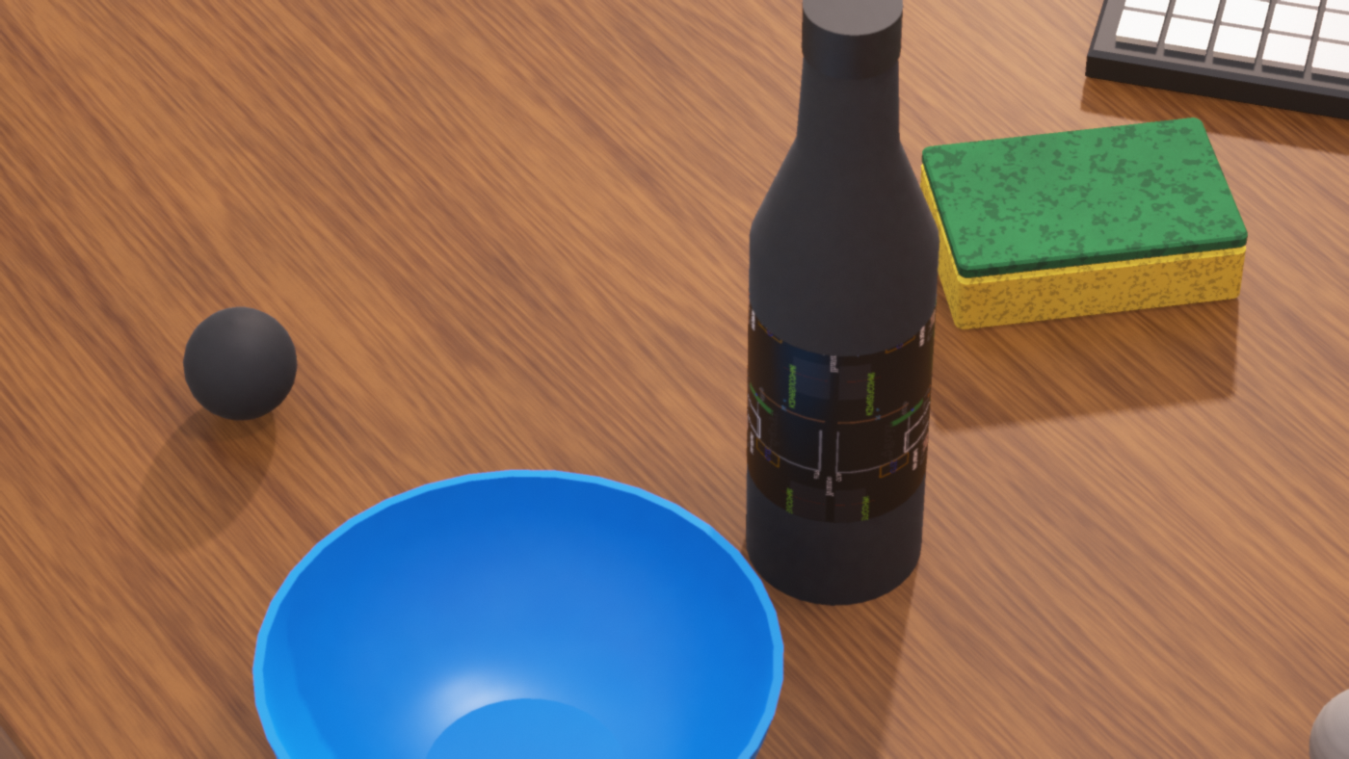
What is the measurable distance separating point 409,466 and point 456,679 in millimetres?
108

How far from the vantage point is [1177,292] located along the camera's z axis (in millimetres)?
1337

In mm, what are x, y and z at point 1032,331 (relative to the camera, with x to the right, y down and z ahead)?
(129, -17, 1334)

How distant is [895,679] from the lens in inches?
47.78

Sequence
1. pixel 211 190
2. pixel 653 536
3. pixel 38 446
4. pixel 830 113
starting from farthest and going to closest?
pixel 211 190
pixel 38 446
pixel 653 536
pixel 830 113

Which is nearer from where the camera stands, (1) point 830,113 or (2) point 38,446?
(1) point 830,113

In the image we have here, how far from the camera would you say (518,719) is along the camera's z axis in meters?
1.197

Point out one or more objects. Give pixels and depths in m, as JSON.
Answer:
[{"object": "sponge", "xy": [1083, 222], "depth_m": 1.329}, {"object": "bottle", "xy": [841, 327], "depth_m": 1.150}]

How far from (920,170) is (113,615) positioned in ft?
1.186

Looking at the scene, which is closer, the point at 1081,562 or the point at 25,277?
the point at 1081,562

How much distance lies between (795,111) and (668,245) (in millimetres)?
92

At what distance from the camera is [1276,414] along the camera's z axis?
51.29 inches

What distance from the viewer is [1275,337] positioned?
4.369ft

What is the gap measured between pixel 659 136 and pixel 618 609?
26.9 centimetres

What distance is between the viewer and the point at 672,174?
1.399 m

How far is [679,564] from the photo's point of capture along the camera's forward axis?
1.191 m

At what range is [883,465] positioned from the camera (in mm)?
1196

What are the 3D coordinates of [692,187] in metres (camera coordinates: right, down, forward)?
(0.007, -0.073, 1.393)
